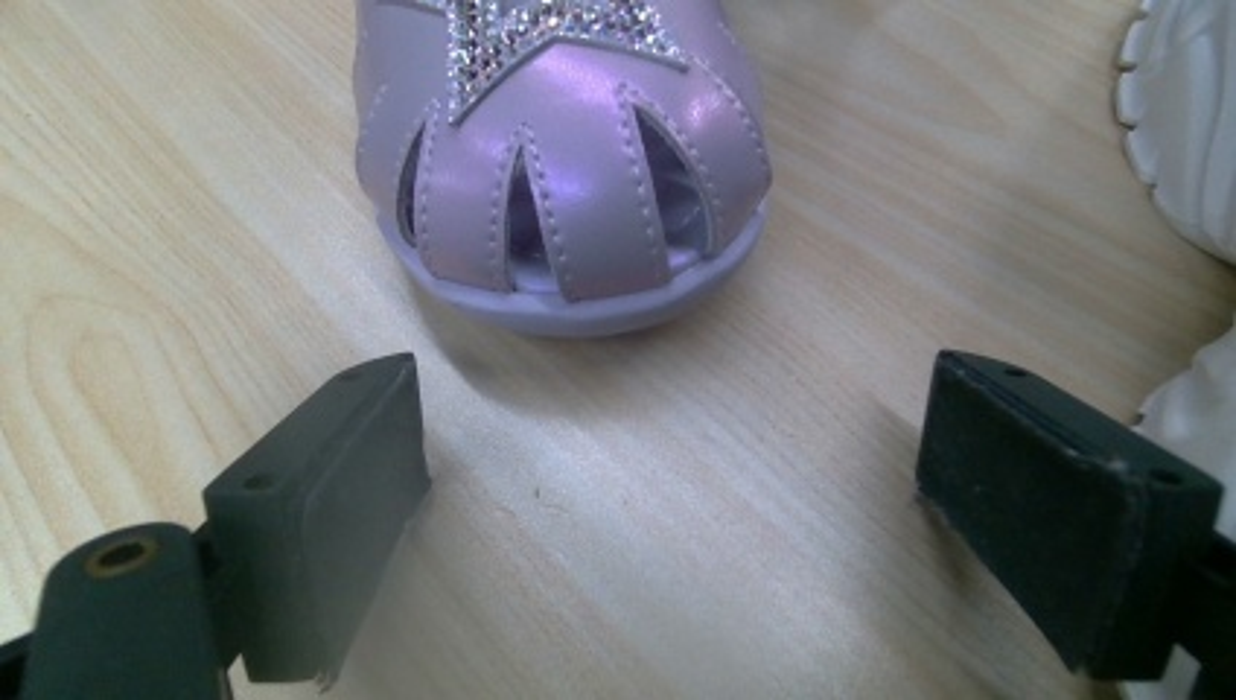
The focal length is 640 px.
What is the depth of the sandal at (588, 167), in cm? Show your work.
Physical size ~ 6.0 cm
Edge pixels: (360, 167), (768, 167)
Apparent size = 768 - 360 = 408 px
Depth = focal length * physical size / apparent size = 640 * 6.0 / 408 = 9.4 cm
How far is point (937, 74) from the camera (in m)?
0.148
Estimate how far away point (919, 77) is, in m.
0.148
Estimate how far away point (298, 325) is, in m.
0.118
